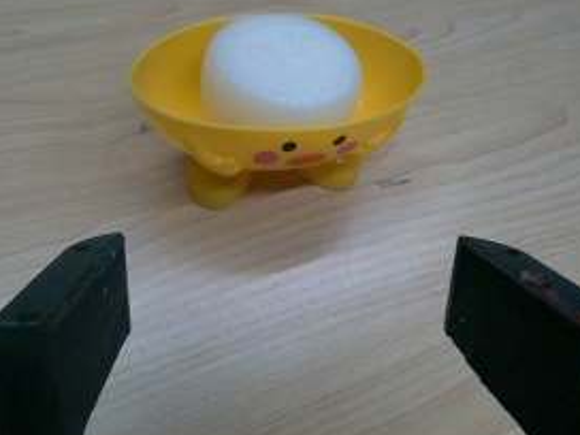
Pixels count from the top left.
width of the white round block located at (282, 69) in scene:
2.5 inches
